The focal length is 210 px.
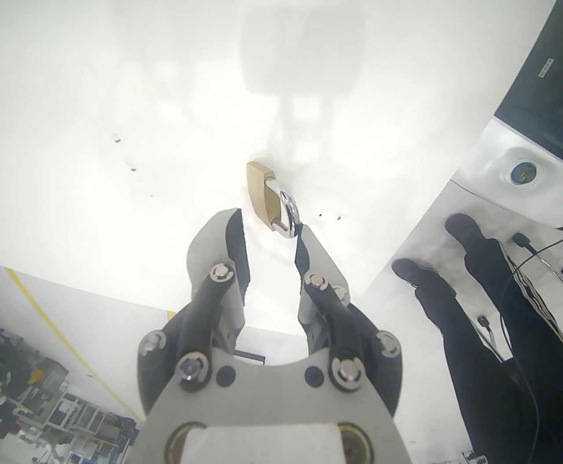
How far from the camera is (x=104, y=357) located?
255.3cm

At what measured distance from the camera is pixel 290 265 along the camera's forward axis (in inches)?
8.85

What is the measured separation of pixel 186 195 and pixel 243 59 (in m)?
0.110

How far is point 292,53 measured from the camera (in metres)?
0.119

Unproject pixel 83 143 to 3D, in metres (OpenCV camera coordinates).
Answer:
(-0.152, -0.071, 0.159)

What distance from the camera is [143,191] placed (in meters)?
0.183

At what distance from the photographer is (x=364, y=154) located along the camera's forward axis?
152 millimetres

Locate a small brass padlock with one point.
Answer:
[259,197]

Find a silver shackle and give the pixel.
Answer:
(290, 210)

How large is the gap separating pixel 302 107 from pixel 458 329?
96.6 centimetres

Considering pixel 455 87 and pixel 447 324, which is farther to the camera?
pixel 447 324

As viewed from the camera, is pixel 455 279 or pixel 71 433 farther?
pixel 71 433

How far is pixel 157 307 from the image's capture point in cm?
29.6

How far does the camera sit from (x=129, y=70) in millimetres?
128

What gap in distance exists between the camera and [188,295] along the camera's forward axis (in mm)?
273

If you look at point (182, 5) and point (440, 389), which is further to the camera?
point (440, 389)

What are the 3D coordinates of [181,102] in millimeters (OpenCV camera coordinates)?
(-62, -87, 138)

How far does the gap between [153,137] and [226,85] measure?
0.068 m
